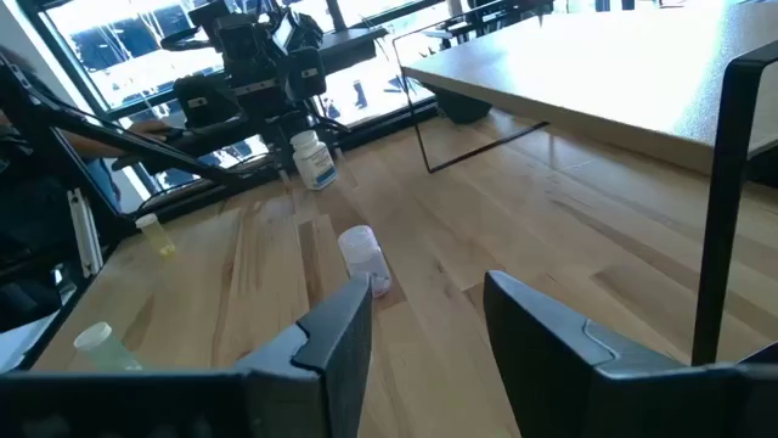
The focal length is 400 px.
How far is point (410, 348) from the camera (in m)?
0.303
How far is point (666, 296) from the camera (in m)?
0.277
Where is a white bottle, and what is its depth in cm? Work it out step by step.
Pixel: (311, 157)
Edge pixels: (300, 132), (325, 187)
Apparent size = sqrt((325 - 300)^2 + (187 - 132)^2) = 60 px
True size ≈ 9.0 cm
Depth = focal length * true size / apparent size = 400 * 9.0 / 60 = 60.0 cm
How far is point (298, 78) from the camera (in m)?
0.518
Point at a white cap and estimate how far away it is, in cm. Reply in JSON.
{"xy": [92, 336], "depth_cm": 32.9}
